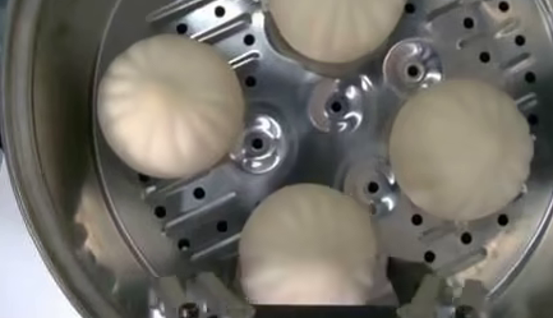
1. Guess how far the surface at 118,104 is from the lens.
201 millimetres.
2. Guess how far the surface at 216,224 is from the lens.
243 millimetres.
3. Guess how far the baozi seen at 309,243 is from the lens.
223 millimetres.
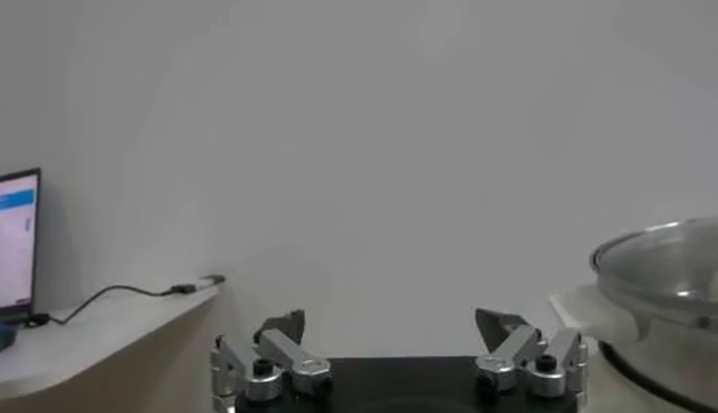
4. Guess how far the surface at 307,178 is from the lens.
670 millimetres.
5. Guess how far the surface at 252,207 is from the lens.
687 millimetres.
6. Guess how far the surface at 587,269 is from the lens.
619 millimetres.
